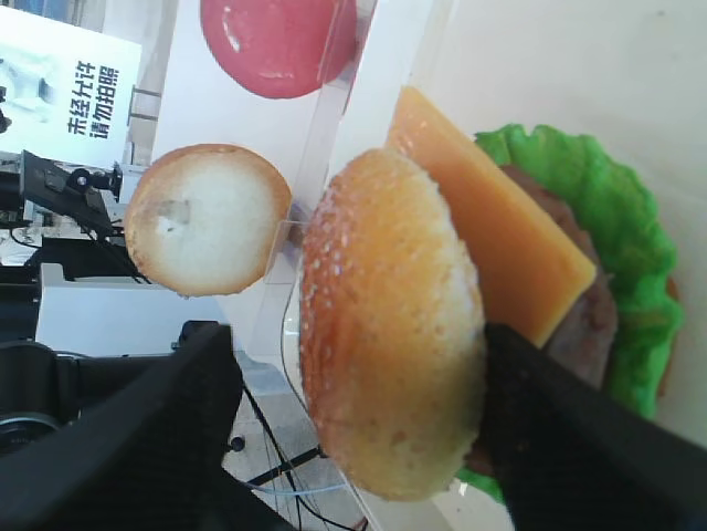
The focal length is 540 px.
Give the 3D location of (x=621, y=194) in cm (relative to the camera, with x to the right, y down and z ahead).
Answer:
(7.2, -1.5, 14.7)

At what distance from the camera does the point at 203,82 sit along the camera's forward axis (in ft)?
1.76

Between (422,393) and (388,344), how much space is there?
1.1cm

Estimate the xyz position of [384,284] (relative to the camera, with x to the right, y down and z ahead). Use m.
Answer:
(0.006, 0.007, 0.106)

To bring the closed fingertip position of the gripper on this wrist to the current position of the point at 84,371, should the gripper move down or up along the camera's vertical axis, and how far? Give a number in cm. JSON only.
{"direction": "down", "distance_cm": 7.0}

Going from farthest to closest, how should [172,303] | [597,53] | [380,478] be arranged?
[172,303], [597,53], [380,478]

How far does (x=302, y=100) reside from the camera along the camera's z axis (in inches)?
14.41

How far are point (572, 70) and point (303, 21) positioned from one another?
0.14 metres

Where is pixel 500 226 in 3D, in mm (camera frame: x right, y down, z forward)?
(36, -5, 135)

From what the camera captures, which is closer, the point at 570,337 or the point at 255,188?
the point at 570,337

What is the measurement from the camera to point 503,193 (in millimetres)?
136

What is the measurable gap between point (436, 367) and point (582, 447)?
35 millimetres

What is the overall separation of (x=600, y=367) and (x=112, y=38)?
2922mm

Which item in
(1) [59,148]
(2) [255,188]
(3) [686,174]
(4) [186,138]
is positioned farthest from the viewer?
(1) [59,148]

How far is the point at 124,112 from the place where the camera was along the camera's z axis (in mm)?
2701

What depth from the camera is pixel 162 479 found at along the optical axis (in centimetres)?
8.1

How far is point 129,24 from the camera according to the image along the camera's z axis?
2.97 meters

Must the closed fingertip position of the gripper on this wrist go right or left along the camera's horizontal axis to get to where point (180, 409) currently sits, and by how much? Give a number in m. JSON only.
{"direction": "left", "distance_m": 0.029}

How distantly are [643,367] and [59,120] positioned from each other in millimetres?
2922

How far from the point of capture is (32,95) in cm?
249.2

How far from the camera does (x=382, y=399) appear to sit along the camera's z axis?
0.345 feet

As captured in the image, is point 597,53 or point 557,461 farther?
point 597,53

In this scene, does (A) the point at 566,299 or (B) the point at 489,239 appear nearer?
(A) the point at 566,299

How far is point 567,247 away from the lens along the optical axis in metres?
0.12

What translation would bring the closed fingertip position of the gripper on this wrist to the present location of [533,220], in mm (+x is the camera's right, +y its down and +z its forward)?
(42, -32, 5)

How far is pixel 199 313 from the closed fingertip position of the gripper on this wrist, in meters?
0.91

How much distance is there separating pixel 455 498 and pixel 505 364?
14.6 centimetres
